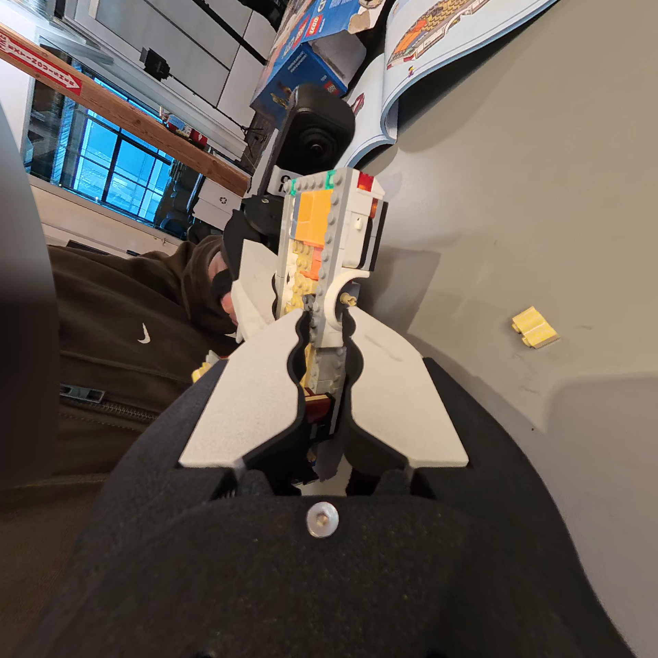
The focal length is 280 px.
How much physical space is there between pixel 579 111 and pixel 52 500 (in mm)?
368

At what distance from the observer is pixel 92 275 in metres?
0.306

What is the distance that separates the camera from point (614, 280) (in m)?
0.111

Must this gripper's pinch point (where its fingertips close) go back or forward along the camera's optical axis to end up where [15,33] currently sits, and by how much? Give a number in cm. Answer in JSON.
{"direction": "forward", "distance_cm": 163.7}

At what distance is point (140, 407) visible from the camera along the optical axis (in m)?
0.231

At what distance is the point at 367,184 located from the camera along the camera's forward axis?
0.121 m

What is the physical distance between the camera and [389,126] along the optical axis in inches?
9.93

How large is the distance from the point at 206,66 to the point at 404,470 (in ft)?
20.708

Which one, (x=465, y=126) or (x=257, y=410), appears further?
(x=465, y=126)

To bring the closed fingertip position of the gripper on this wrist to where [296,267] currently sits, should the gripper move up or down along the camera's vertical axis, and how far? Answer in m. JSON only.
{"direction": "up", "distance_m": 0.027}

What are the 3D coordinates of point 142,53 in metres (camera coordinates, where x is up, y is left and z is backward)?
(3.499, 2.371, -3.508)

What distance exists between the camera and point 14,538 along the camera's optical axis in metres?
0.155

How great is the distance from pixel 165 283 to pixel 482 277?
1.265 ft

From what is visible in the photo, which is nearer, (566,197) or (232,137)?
(566,197)

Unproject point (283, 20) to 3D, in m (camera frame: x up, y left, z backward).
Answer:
(0.517, 0.077, -0.462)

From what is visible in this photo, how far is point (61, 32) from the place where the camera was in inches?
122.13

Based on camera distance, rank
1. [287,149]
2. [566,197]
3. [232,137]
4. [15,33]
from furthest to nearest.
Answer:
[232,137]
[15,33]
[287,149]
[566,197]

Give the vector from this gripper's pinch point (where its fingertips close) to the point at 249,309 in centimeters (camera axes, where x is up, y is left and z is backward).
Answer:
(0.3, 4.7, -2.1)

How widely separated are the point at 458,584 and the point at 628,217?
15.0cm

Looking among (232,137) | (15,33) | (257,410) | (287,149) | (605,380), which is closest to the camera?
(257,410)

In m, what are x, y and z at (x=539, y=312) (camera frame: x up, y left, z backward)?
(0.008, -0.097, -0.127)

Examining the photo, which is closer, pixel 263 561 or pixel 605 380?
pixel 263 561

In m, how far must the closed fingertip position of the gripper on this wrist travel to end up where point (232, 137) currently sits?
6.015

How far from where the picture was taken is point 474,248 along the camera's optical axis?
16.2 centimetres

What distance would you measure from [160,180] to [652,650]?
5.832 metres

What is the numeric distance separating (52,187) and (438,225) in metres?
4.507

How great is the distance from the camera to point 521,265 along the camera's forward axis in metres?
0.139
